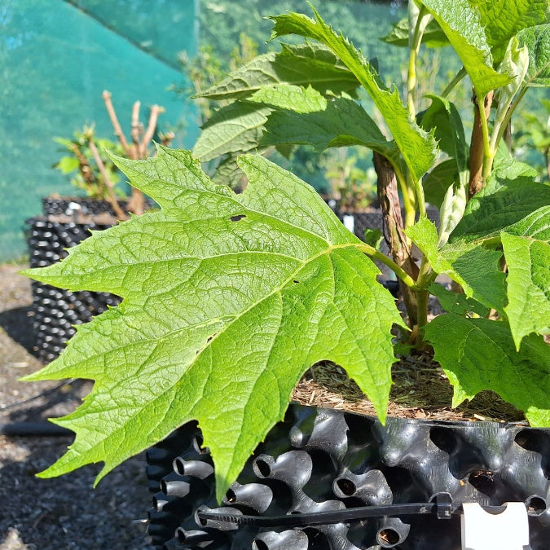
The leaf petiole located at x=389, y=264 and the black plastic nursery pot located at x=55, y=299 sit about one hundred five centimetres from each other.
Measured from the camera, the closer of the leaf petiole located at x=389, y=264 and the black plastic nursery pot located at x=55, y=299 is the leaf petiole.
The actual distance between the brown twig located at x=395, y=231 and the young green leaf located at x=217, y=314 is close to twenty centimetres.
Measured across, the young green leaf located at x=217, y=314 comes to twenty centimetres.
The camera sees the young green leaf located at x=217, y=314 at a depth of fifty-two centimetres.
